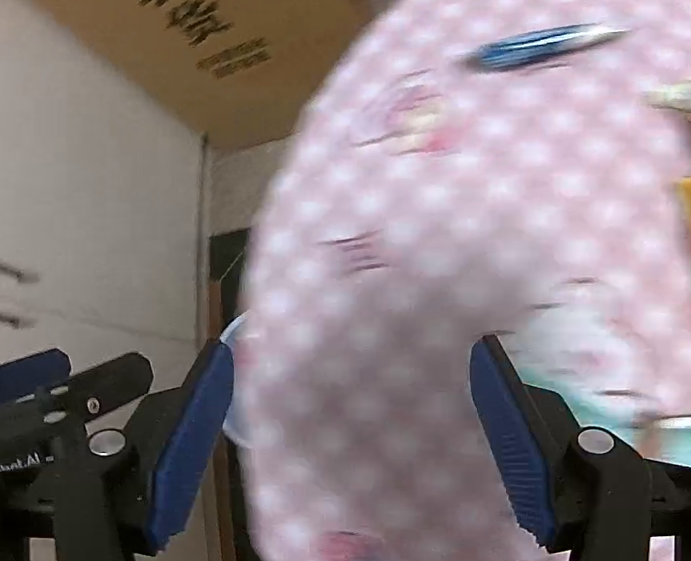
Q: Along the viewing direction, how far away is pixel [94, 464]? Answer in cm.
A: Close to 7.2 cm.
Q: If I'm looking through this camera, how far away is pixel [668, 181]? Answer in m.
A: It's 0.195 m away.
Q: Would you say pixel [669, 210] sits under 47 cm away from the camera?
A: yes
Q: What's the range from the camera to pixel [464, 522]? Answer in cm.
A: I'd say 20.1 cm.
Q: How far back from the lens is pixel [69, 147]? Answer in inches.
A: Depth: 29.7 in.
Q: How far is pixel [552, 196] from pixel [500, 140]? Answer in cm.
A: My estimate is 4.0 cm.
